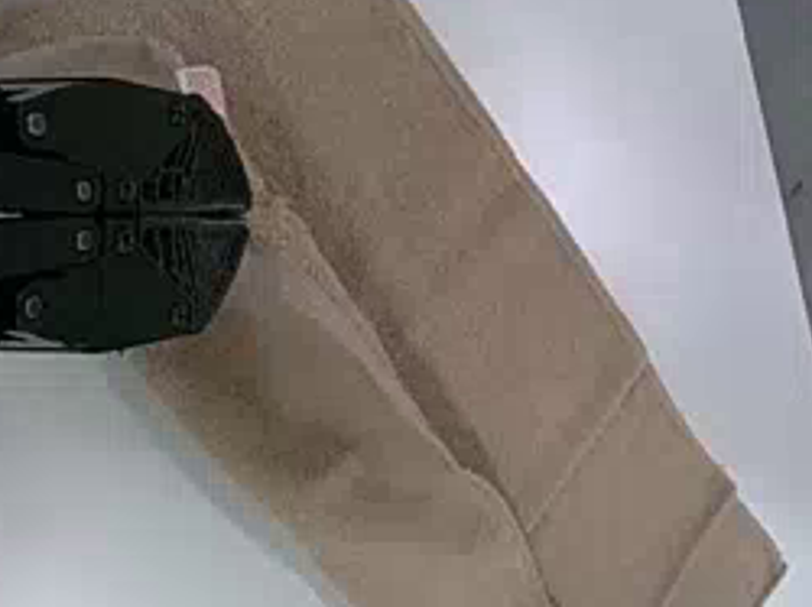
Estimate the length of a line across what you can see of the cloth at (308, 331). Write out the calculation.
True span ≈ 21.0 cm
Endpoints: (179, 418), (529, 182)
Span in the image = √((529 − 179)² + (418 − 182)²) = 422 px
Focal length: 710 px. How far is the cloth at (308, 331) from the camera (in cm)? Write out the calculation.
Depth = focal length × true span ÷ span in the image = 710 × 21.0 ÷ 422 = 35.3 cm
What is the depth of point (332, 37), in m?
0.310
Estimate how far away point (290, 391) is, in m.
0.314
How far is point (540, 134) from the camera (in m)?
0.400
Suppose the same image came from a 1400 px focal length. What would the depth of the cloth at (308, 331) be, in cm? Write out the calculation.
Depth = focal length × true span ÷ span in the image = 1400 × 21.0 ÷ 422 = 69.7 cm
